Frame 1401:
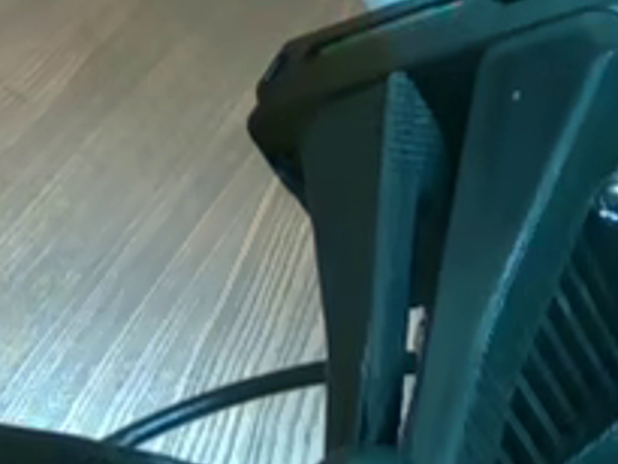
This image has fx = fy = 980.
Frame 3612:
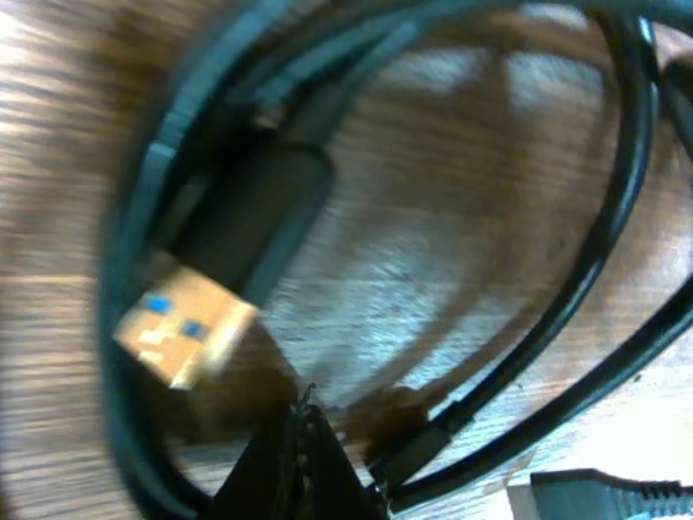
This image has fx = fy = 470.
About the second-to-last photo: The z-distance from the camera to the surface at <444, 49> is 0.15 meters.
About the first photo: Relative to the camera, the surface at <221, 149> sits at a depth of 0.55 meters.
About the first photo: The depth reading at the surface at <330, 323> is 0.14 meters.
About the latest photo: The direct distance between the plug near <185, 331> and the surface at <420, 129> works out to 0.05 meters.
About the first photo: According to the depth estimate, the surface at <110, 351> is 0.40 meters from the camera.
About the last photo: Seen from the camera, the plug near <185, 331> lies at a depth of 0.06 meters.
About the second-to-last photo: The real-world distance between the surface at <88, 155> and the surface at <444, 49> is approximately 0.35 meters.
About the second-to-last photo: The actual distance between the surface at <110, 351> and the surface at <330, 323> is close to 0.27 meters.
